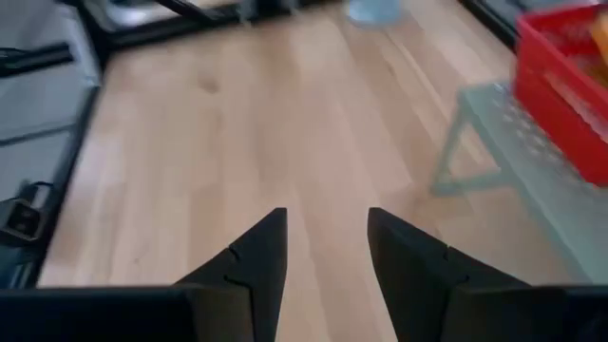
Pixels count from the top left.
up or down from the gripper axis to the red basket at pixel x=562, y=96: up
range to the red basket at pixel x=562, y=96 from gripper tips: 17.2cm
